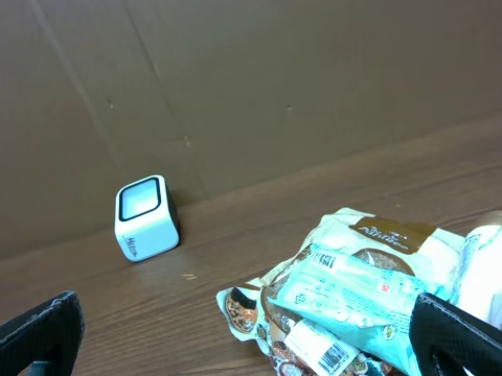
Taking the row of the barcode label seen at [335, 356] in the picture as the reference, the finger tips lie above it.
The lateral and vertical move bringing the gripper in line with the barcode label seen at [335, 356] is 69mm right and 155mm down.
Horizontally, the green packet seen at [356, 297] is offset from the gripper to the right.
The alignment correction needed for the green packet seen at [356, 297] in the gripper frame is 90mm right and 125mm down.
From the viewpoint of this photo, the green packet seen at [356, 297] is 275mm away.
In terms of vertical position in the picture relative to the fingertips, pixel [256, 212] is further up.
